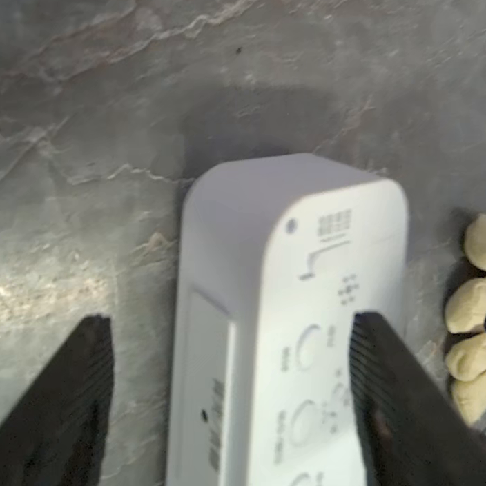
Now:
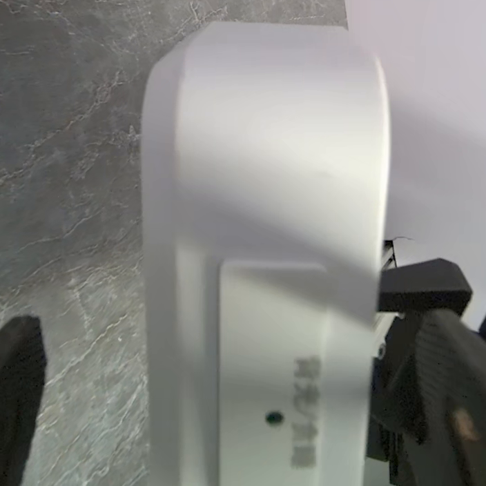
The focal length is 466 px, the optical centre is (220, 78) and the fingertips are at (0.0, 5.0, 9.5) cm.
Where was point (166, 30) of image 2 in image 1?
[427, 48]
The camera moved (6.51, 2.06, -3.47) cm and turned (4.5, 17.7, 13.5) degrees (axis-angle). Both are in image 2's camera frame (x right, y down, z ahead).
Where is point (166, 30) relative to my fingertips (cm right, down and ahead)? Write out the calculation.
In image 1: (427, 48)
Lens distortion: small
With the camera's turn undone = (427, 48) rotated by (-4.5, -17.7, -13.5) degrees = (264, 58)
Shift in x = 264 - 166 = 98 px
Pixels from centre = 264 - 220 = 44 px
Depth = (focal length * move right - pixels from centre * move ahead) / shift = (466 * 6.51 - 44 * (-3.47)) / 98 = (3033.66 - (-152.68)) / 98 = 3186.34 / 98 = 32.5 cm
Right of the camera = (x - centre x) * depth / focal length = (166 - 220) * 32.5 / 466 = -3.8 cm
Down from the camera = (y - centre y) * depth / focal length = (30 - 78) * 32.5 / 466 = -3.3 cm
From the fingertips = (right, down, depth) - fingertips = (-3.8, -3.3, 32.5) - (0.0, 5.0, 9.5) = (-3.8, -8.3, 23.0) cm
Between the fingers? no
